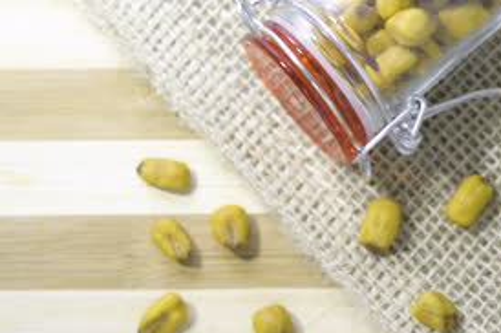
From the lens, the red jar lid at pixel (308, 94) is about 43.4 cm away.
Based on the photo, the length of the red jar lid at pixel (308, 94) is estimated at 5.3 cm.
